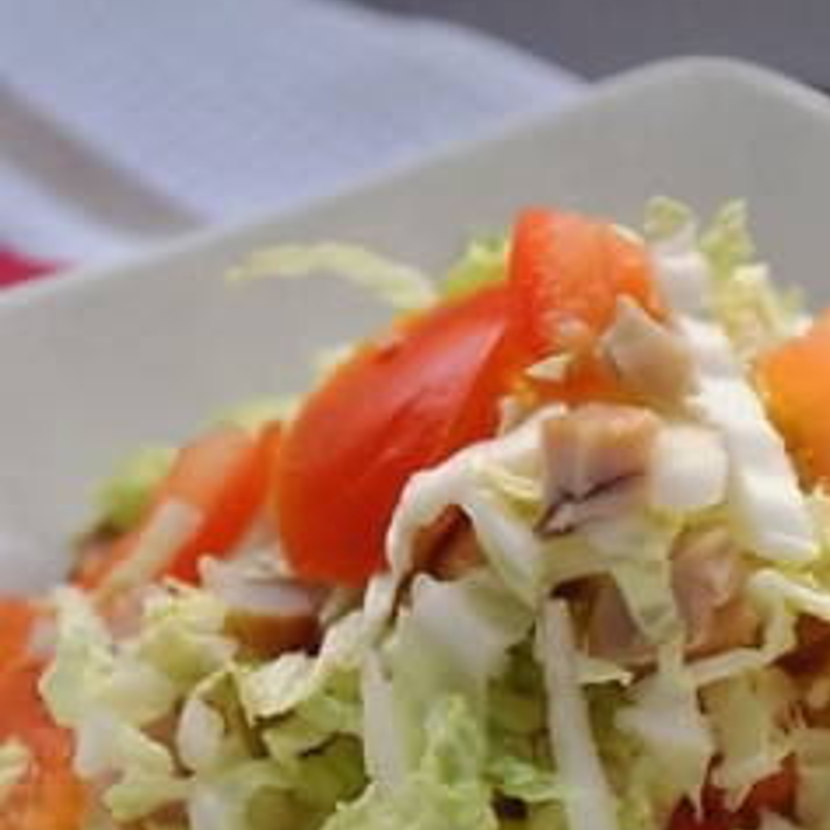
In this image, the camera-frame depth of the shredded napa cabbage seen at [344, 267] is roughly 51 cm.
